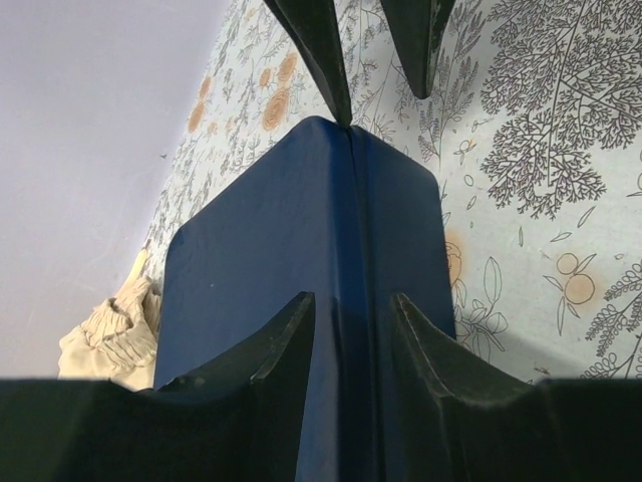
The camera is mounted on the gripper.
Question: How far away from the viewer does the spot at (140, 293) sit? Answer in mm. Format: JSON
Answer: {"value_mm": 437}

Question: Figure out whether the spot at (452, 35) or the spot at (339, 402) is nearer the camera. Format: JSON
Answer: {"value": "spot at (339, 402)"}

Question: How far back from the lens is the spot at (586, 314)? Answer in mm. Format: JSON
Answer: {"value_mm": 147}

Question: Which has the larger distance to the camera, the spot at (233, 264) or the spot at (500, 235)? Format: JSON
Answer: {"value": "spot at (233, 264)"}

